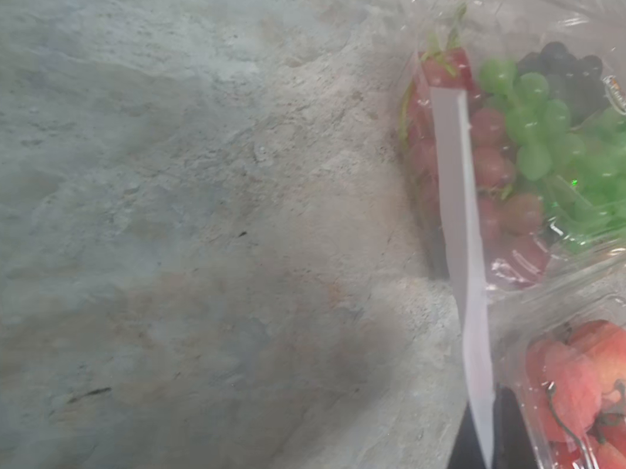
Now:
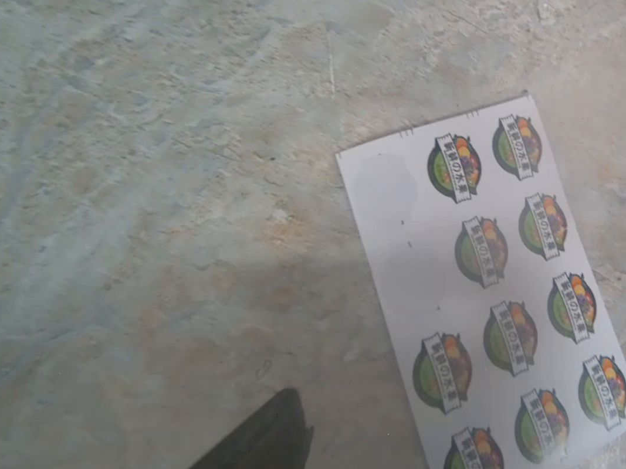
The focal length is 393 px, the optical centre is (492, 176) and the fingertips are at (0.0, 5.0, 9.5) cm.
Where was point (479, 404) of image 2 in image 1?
out of view
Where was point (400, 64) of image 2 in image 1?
[75, 233]
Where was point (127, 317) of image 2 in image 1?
out of view
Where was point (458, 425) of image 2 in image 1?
out of view
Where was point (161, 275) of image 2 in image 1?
out of view
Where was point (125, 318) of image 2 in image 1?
out of view
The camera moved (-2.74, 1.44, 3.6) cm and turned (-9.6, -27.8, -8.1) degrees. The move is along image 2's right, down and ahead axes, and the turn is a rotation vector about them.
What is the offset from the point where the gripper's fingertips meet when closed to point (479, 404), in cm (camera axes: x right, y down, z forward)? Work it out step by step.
Match in image 1: out of view, so can't triangulate
Depth ≈ 12.6 cm
Right of the camera ≈ -0.4 cm
Down from the camera ≈ 6.8 cm
From the fingertips = (right, down, depth) - fingertips = (-0.4, 6.8, 12.6) - (0.0, 5.0, 9.5) = (-0.4, 1.8, 3.1) cm
Between the fingers? no
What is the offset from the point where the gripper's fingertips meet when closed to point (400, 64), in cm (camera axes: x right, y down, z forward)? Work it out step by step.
Match in image 1: (75, 233)
Lens distortion: small, but non-square pixels can throw off triangulation
Depth ≈ 14.2 cm
Right of the camera ≈ -3.3 cm
Down from the camera ≈ -3.8 cm
From the fingertips = (right, down, depth) - fingertips = (-3.3, -3.8, 14.2) - (0.0, 5.0, 9.5) = (-3.3, -8.8, 4.7) cm
Between the fingers? no
